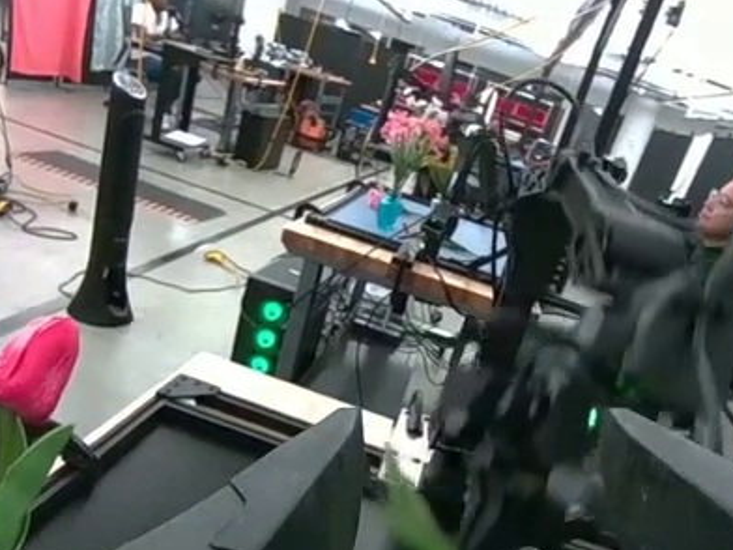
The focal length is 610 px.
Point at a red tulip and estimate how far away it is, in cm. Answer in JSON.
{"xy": [25, 376], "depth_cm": 24.4}
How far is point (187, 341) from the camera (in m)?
2.650
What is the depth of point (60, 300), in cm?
260.7
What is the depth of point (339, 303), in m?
2.826
